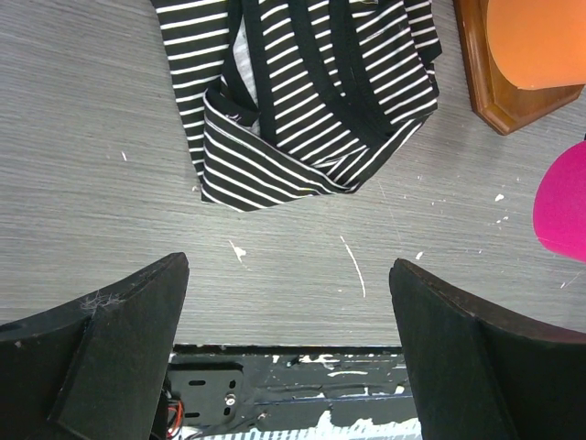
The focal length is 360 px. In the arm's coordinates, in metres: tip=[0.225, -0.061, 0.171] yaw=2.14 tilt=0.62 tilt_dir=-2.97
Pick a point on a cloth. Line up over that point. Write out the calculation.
Cloth: at (311, 92)
Where the gripper would land: (242, 189)
Offset right in the image ≈ 0.057 m
Offset up in the image ≈ 0.071 m
Image right, in the arm's axes = (cos(yaw), sin(yaw)) = (cos(2.14), sin(2.14)) = (-0.539, 0.842)
Image up, in the arm's axes = (-sin(yaw), cos(yaw)) = (-0.842, -0.539)
Move = offset right · image right + offset up · image up = 0.057 · (-0.539, 0.842) + 0.071 · (-0.842, -0.539) = (-0.091, 0.010) m
Target = tip + move = (0.225, -0.061) + (-0.091, 0.010) = (0.134, -0.051) m
Length of the move = √((-0.091)² + 0.010²) = 0.092 m
Lined up before moving (within 0.02 m)? 0.092 ≥ 0.02, so no
